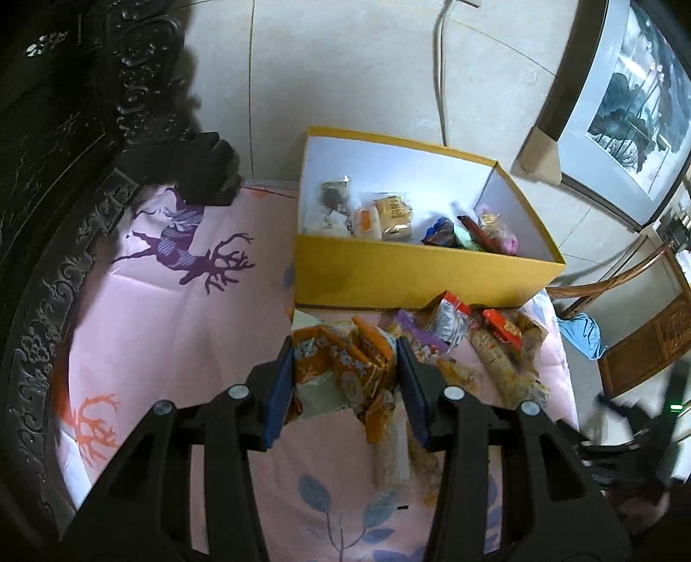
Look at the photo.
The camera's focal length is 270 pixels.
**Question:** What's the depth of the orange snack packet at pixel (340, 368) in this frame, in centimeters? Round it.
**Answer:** Maybe 10 centimeters.

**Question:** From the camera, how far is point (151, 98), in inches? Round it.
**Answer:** About 9 inches from the camera.

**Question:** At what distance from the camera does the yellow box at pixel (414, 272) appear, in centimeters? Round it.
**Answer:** That's 24 centimeters.

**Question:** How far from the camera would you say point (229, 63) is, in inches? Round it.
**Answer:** Maybe 10 inches.

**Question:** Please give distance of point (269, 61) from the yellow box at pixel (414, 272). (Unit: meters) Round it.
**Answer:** I'd say 0.34 meters.

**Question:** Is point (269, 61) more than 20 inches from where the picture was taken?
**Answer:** no

